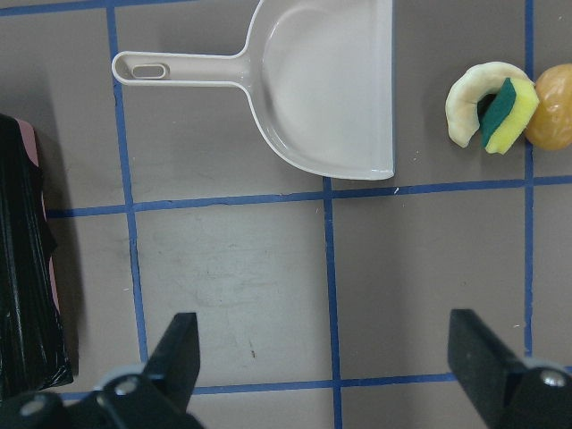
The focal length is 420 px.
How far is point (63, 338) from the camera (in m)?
0.50
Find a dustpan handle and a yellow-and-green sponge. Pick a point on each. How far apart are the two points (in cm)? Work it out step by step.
Dustpan handle: pixel (149, 69), depth ≈ 41.0 cm
Yellow-and-green sponge: pixel (505, 120), depth ≈ 43.0 cm
Gap in the image plane ≈ 36.2 cm
Depth gap = 43.0 − 41.0 = 2.0 cm
Straight-line distance = √(gap in the image plane² + depth gap²) = √(36.2² + 2.0²) = 36.3 cm
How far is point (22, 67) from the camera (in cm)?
48.3
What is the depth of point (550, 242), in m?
0.50
